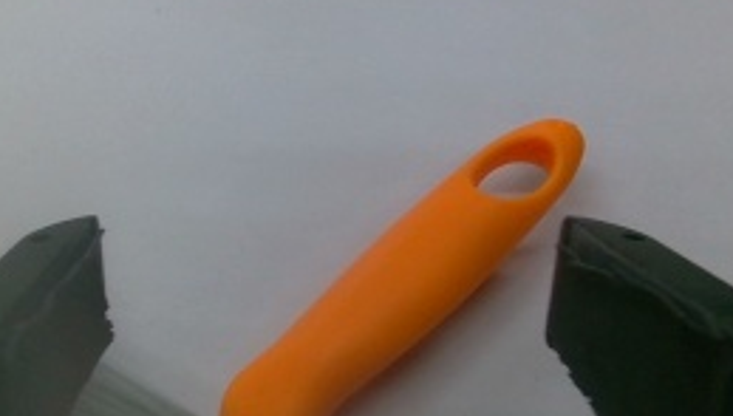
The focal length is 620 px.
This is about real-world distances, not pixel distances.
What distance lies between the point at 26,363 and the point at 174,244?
10.3 centimetres

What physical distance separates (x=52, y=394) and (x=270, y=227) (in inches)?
3.98

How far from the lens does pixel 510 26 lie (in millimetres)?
220

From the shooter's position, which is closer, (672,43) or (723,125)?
(723,125)

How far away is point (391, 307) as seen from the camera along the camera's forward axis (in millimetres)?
137

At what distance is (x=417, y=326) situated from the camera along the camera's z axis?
0.138m

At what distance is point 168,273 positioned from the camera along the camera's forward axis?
0.157 m

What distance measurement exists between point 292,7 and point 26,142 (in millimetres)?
108

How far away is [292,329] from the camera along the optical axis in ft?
0.449

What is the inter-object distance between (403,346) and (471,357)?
17 millimetres

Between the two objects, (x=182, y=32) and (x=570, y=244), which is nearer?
(x=570, y=244)

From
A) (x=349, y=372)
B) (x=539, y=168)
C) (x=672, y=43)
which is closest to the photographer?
(x=349, y=372)

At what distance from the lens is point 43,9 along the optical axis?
0.235 meters

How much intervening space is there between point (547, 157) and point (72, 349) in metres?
0.129

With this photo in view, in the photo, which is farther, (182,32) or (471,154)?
(182,32)

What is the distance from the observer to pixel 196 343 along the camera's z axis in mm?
144

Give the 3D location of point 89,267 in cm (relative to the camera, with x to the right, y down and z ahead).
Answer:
(-3.9, 0.8, 8.1)

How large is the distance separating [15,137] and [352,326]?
0.445 feet

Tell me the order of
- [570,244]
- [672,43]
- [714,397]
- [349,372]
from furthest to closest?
[672,43]
[349,372]
[570,244]
[714,397]

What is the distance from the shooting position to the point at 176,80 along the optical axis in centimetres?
20.6

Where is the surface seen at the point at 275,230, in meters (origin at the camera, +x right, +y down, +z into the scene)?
(-0.025, 0.006, 0.165)

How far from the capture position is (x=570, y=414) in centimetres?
13.6

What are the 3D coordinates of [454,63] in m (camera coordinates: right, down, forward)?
(0.028, -0.047, 0.209)
